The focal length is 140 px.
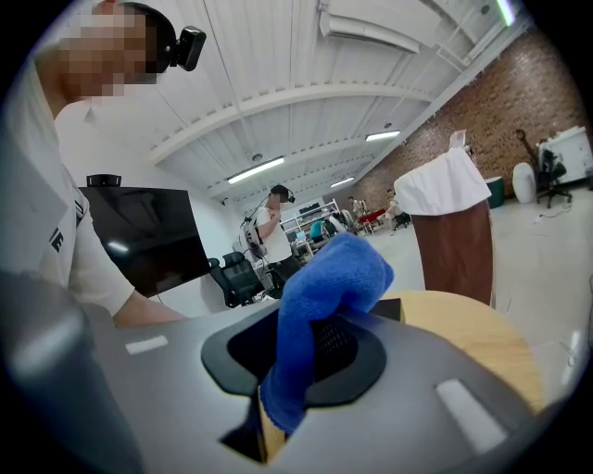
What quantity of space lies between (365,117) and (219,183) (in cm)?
379.7

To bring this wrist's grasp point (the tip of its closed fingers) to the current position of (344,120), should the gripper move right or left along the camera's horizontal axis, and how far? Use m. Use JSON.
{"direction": "right", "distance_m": 1.011}

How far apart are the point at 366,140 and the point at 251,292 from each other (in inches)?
148.78

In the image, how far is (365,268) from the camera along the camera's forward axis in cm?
7.6

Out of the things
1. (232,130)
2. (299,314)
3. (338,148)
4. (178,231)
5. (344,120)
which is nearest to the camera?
(299,314)

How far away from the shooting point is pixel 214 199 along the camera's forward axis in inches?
133.28

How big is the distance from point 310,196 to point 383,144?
10.410ft

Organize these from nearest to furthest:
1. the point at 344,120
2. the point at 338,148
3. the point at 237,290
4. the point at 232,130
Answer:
the point at 237,290 → the point at 232,130 → the point at 344,120 → the point at 338,148

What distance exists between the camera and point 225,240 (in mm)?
3180

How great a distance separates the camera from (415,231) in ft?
2.107

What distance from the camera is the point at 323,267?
7.6cm

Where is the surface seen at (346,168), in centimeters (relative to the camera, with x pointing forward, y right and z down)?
(449.6, 169.0, -228.0)

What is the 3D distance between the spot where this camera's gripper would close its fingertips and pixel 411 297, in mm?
420

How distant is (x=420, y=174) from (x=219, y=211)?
13.087ft

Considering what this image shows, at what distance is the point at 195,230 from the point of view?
93.8cm

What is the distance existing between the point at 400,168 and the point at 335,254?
537.8 centimetres

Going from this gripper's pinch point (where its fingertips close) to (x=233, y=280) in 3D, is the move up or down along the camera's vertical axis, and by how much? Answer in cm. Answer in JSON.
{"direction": "down", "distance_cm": 54.6}

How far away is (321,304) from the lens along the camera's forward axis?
71mm

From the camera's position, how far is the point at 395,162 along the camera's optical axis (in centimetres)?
385.4

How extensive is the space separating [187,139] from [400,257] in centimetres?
379.1

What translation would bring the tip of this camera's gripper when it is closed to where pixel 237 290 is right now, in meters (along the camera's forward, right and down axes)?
(1.472, -0.735, 0.655)

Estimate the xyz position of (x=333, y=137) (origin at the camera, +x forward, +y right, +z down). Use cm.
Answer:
(299.6, 86.8, -235.5)

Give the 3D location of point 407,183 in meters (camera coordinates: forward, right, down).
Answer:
(0.551, 0.526, -0.237)

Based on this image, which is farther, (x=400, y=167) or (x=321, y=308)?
(x=400, y=167)

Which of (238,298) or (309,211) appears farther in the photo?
(309,211)

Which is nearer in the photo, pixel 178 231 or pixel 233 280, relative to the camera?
pixel 178 231

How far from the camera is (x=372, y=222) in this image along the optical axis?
4.366 metres
